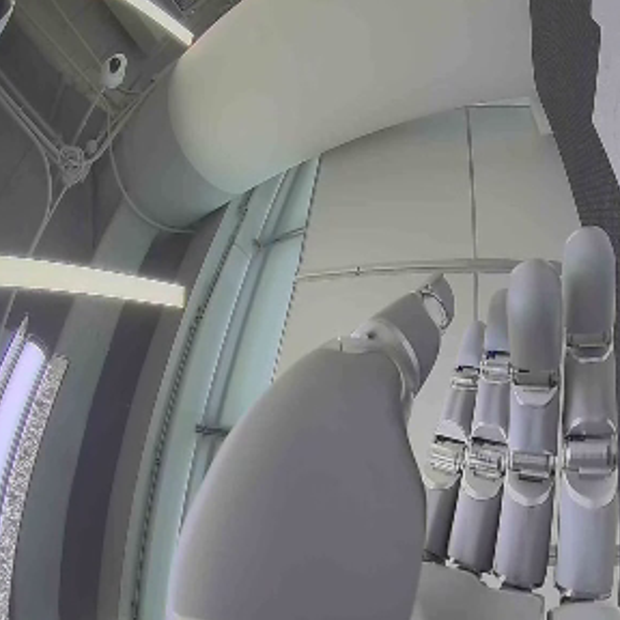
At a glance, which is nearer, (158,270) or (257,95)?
(257,95)

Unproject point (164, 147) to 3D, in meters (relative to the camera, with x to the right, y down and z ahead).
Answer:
(-0.858, -0.765, 1.598)

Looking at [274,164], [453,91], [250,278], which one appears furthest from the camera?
[250,278]

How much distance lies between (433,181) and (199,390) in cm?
170.9

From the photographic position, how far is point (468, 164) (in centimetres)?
133.0

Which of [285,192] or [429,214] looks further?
[285,192]

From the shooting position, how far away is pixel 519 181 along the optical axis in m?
1.126

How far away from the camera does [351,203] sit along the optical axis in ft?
5.509

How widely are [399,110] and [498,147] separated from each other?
55.9 centimetres

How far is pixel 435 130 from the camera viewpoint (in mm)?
1564

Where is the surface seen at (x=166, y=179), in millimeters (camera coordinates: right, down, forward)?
(-914, -673, 1776)

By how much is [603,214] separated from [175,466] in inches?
78.56

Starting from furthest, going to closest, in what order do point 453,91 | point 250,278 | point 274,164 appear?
point 250,278
point 274,164
point 453,91

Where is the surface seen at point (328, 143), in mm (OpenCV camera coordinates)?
(64, -688, 1469)

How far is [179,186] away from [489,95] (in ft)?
5.712

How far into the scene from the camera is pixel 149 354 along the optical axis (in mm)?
1798

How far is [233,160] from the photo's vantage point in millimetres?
1650

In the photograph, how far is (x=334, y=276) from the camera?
1.517 meters

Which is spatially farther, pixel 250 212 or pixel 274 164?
pixel 250 212

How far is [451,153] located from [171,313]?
1.819 metres

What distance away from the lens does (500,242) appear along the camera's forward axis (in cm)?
107.1

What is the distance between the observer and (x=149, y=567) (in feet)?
4.308

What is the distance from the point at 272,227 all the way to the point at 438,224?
145.6 centimetres
